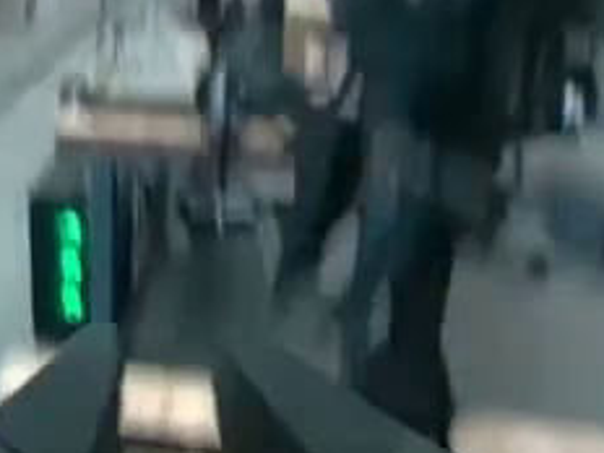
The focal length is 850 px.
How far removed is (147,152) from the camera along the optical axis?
169.9 centimetres

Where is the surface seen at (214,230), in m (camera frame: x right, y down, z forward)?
(-0.322, 0.013, 3.065)

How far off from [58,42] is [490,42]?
5405 mm

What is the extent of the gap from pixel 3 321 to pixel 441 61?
2.41 m

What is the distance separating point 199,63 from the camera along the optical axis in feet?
6.63

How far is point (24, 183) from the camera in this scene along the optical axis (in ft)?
11.47

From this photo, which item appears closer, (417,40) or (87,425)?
(87,425)

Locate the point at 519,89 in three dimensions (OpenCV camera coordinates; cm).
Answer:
(8.7, -5.7, 38.1)

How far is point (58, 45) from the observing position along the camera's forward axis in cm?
532.4

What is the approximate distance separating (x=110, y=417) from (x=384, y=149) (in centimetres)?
31.0

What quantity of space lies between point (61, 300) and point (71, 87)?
0.73 m

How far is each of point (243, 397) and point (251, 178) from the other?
172.5 cm

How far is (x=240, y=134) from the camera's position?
1.75 metres

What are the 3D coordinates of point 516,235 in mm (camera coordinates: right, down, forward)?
(81, 3, 360)

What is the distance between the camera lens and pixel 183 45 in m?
2.11

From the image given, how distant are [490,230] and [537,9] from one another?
8.9 centimetres

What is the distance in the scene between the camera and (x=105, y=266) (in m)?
2.30

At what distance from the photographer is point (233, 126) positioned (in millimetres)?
1742

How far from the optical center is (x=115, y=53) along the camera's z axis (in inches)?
80.94
